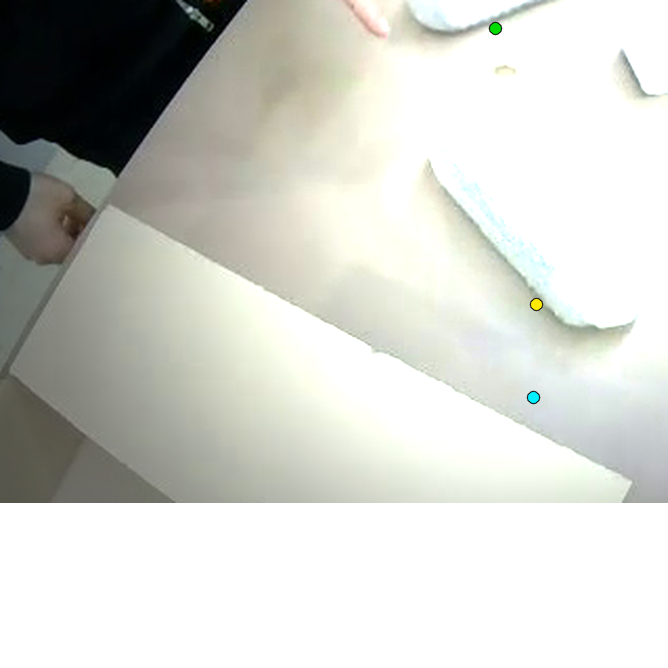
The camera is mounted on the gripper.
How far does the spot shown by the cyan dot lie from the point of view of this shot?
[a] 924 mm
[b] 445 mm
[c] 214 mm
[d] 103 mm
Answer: [b] 445 mm
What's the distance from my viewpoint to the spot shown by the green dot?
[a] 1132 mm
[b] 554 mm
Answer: [b] 554 mm
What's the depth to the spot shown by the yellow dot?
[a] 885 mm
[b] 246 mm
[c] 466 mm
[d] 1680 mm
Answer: [c] 466 mm
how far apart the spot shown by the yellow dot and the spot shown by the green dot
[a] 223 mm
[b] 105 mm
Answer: [a] 223 mm
